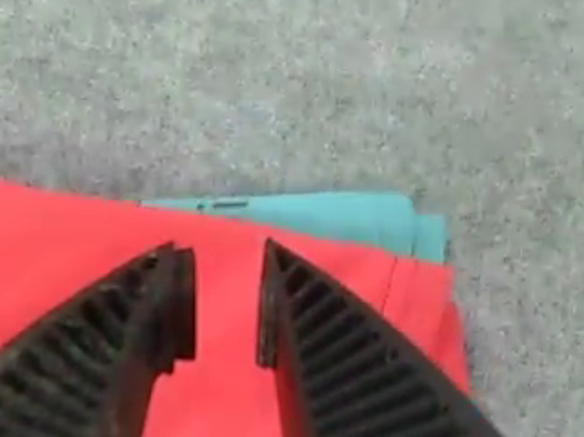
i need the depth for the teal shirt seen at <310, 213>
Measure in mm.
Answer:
273
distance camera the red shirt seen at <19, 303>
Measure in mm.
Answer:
233
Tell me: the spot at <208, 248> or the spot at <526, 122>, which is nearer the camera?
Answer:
spot at <208, 248>
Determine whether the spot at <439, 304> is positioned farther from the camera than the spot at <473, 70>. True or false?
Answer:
false
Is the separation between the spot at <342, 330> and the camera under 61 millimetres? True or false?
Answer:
false
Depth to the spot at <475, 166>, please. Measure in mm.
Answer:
313
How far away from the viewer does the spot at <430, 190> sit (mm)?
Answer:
308
